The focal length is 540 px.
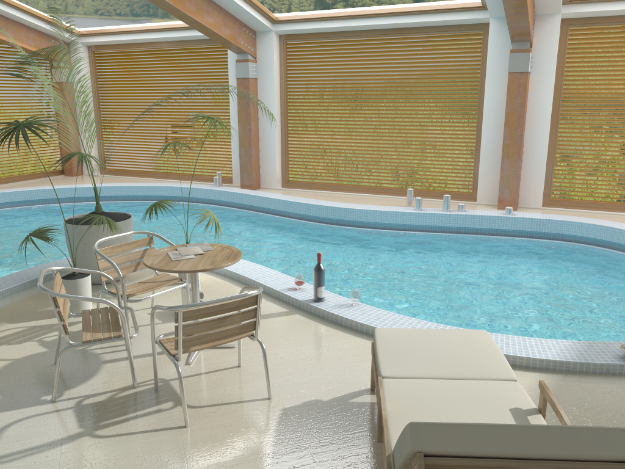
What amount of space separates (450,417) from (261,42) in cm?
938

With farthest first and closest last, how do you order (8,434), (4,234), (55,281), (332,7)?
(332,7) → (4,234) → (55,281) → (8,434)

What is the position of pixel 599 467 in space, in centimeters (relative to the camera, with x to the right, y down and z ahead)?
(85, 69, 159)

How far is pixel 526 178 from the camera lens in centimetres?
902

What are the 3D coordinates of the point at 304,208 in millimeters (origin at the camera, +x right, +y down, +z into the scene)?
(-131, -445, 9285)

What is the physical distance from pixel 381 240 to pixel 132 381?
512cm

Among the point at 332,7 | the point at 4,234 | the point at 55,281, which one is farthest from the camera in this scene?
the point at 332,7

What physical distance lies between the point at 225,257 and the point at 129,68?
10.2 meters

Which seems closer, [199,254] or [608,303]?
[199,254]

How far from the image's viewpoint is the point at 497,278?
6.39m

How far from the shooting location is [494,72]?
349 inches

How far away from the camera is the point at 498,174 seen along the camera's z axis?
30.1 ft

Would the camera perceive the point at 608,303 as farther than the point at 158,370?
Yes

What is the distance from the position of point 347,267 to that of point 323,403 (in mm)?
3598

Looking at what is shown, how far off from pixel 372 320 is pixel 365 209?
451 centimetres

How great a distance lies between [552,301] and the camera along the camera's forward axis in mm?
5664

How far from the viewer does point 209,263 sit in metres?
3.74

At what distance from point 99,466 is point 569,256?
255 inches

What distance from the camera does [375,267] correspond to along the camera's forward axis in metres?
6.85

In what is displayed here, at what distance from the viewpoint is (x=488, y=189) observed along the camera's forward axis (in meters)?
9.32

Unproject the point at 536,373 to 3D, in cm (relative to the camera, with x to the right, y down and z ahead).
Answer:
(153, 95, 369)

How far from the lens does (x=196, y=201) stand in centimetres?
1107

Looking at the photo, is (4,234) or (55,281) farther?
(4,234)
